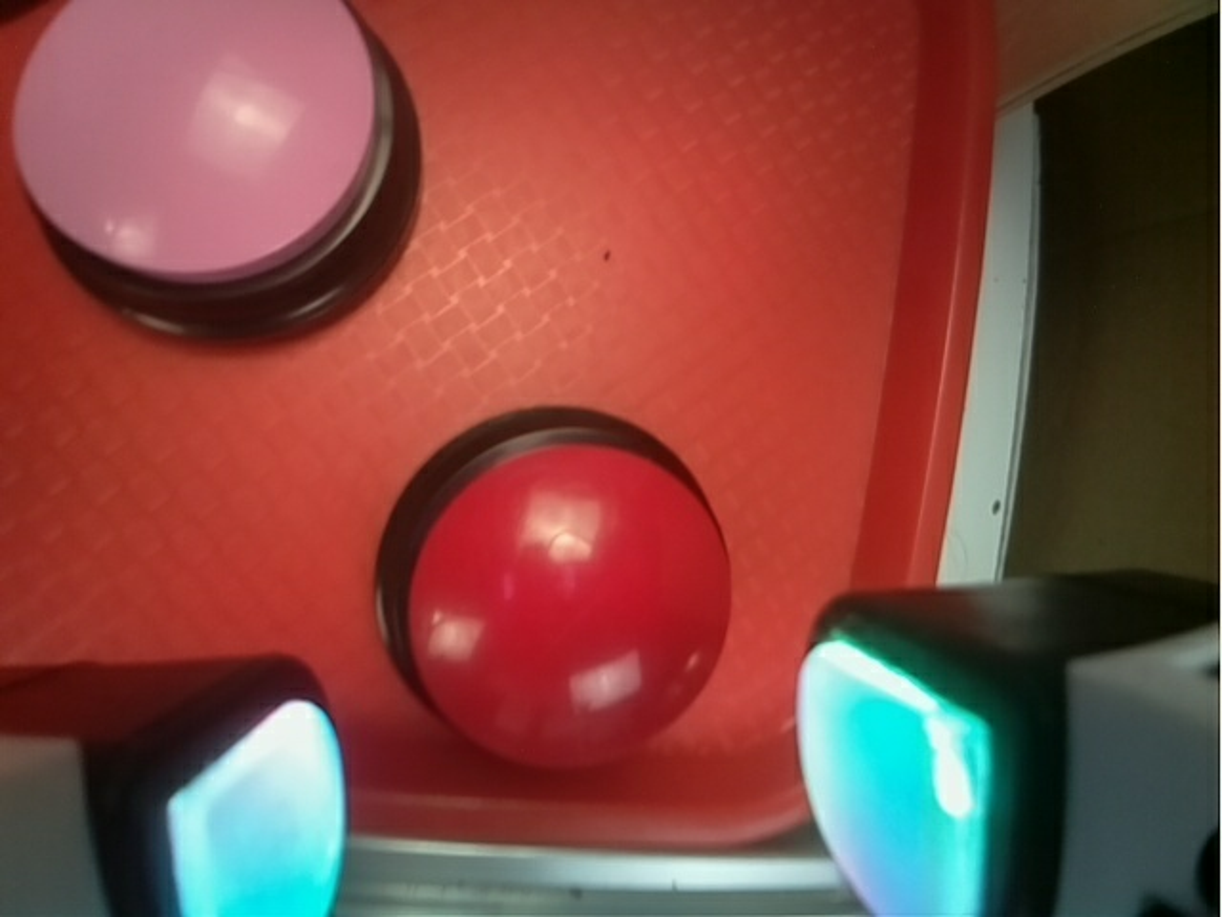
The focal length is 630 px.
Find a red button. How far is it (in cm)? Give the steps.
Location: (569, 597)
Edges: (449, 442), (659, 731)
Size in the image = √((659 − 449)² + (731 − 442)²) = 357 px
True size ≈ 8.0 cm
Distance from the camera = focal length × true size ÷ size in the image = 630 × 8.0 ÷ 357 = 14.1 cm
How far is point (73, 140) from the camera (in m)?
0.105
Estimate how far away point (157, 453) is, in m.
0.142
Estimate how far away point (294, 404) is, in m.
0.148
